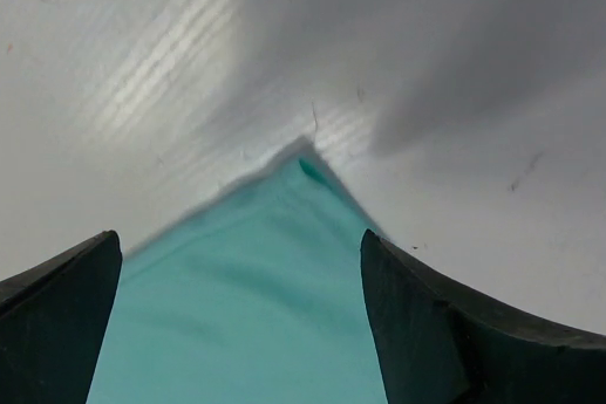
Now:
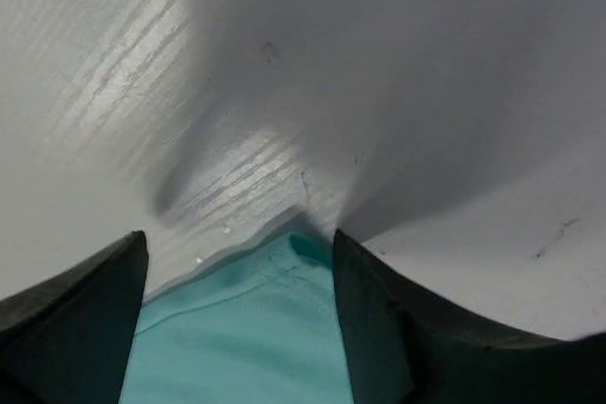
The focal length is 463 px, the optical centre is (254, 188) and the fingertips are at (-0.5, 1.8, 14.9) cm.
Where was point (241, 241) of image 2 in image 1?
[255, 167]
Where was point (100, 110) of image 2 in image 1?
[147, 41]
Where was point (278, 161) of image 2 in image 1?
[292, 91]
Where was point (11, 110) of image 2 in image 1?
[73, 41]
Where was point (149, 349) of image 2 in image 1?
[161, 280]
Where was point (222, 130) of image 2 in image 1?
[244, 63]
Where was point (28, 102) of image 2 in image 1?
[89, 33]
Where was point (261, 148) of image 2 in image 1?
[277, 80]
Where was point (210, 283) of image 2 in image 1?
[226, 209]
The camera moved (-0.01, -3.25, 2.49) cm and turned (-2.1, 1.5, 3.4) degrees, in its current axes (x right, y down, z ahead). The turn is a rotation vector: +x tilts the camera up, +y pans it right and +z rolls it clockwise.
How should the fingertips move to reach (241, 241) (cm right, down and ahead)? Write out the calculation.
Same point in image 1: (255, 167)
Lens distortion: small
Without the rotation = (255, 167) rotated by (2.1, -1.5, -3.4) degrees = (241, 150)
Shift in y = 150 - 241 = -91 px
Pixels from centre = 150 - 188 = -38 px
Depth = (focal length * move down - pixels from centre * move ahead) / shift = (463 * (-3.25) - (-38) * 2.49) / (-91) = (-1504.75 - (-94.62)) / (-91) = -1410.13 / (-91) = 15.5 cm
Right of the camera = (x - centre x) * depth / focal length = (241 - 254) * 15.5 / 463 = -0.4 cm
Down from the camera = (y - centre y) * depth / focal length = (241 - 188) * 15.5 / 463 = 1.8 cm
From the fingertips = (right, down, depth) - fingertips = (-0.4, 1.8, 15.5) - (-0.5, 1.8, 14.9) = (0.1, 0.0, 0.6) cm
Between the fingers? yes
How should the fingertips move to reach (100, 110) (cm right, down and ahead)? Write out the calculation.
Same point in image 1: (147, 41)
Lens distortion: small
Without the rotation = (147, 41) rotated by (2.1, -1.5, -3.4) degrees = (124, 28)
Shift in y = 28 - 110 = -82 px
Pixels from centre = 28 - 188 = -160 px
Depth = (focal length * move down - pixels from centre * move ahead) / shift = (463 * (-3.25) - (-160) * 2.49) / (-82) = (-1504.75 - (-398.4)) / (-82) = -1106.35 / (-82) = 13.5 cm
Right of the camera = (x - centre x) * depth / focal length = (100 - 254) * 13.5 / 463 = -4.5 cm
Down from the camera = (y - centre y) * depth / focal length = (110 - 188) * 13.5 / 463 = -2.3 cm
From the fingertips = (right, down, depth) - fingertips = (-4.5, -2.3, 13.5) - (-0.5, 1.8, 14.9) = (-4.0, -4.1, -1.4) cm
Between the fingers? no
